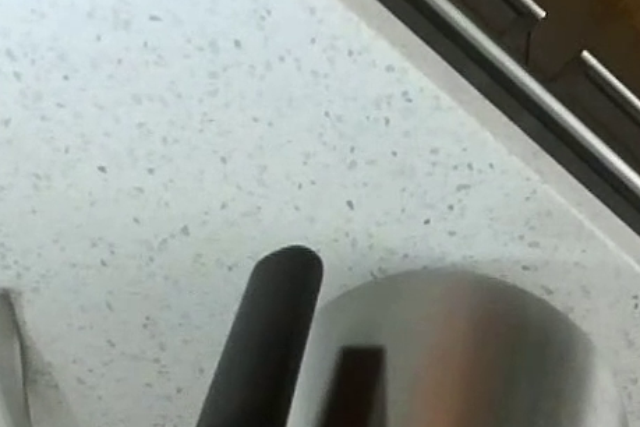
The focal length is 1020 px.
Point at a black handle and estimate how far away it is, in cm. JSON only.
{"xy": [260, 363], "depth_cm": 30.2}
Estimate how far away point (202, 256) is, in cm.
42.4
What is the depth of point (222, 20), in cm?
38.0
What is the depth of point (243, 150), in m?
0.402
